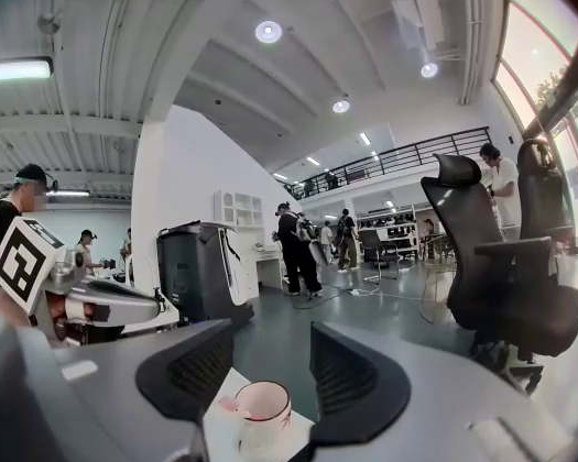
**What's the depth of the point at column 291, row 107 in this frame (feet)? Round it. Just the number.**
18

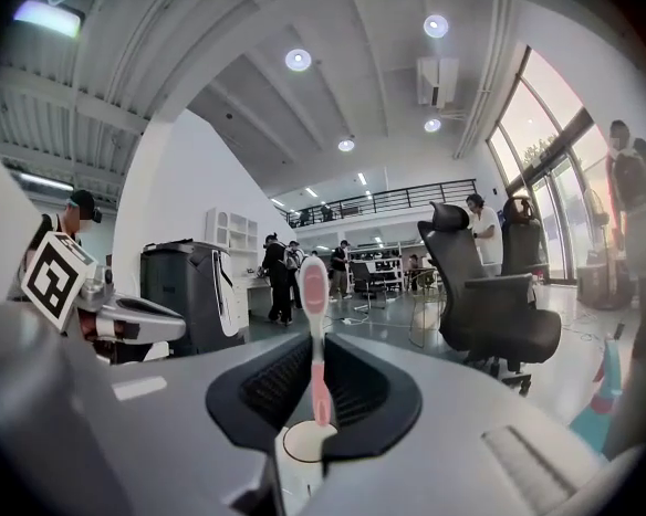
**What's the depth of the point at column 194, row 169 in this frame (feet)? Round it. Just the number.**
7

